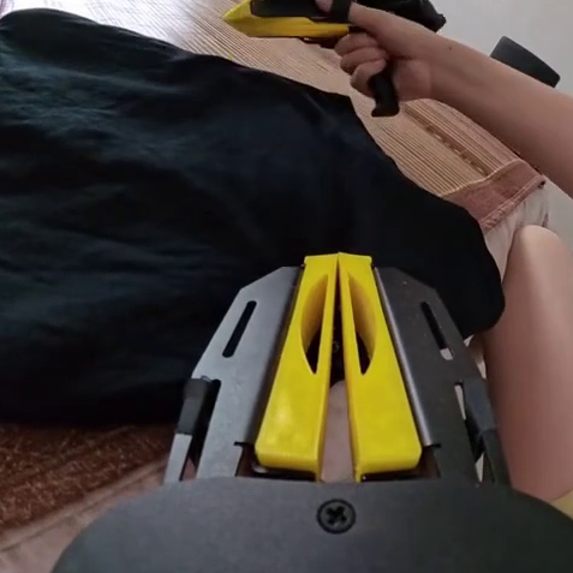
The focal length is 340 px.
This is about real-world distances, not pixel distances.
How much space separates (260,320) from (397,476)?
0.054m

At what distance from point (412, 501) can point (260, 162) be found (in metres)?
0.223

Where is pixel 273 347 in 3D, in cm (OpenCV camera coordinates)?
(-0.4, 1.6, 8.8)

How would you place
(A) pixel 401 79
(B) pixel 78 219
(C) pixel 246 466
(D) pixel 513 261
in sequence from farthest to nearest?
(D) pixel 513 261, (A) pixel 401 79, (B) pixel 78 219, (C) pixel 246 466

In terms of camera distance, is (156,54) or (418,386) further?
(156,54)

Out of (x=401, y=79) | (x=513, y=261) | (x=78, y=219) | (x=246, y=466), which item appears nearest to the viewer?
(x=246, y=466)

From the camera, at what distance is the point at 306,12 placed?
23.0 centimetres

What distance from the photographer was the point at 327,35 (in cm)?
24.4

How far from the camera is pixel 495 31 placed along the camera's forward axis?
1.948 m

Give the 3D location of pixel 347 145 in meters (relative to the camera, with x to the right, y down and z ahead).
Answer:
(0.053, -0.125, 0.281)

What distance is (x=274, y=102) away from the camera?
280mm

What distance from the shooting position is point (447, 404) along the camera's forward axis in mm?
69

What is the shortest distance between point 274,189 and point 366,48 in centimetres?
15.8

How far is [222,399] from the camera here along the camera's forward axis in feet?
0.251

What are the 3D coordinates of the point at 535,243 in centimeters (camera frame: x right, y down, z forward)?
(34.7, -5.6, 38.7)

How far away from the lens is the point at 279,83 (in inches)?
11.51

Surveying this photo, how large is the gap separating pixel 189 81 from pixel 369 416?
0.289 m

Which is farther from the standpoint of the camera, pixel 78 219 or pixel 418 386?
pixel 78 219

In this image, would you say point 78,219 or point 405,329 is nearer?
point 405,329

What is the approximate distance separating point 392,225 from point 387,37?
0.162 meters

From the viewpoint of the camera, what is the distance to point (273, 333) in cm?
9.1

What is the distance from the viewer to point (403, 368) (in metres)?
0.079
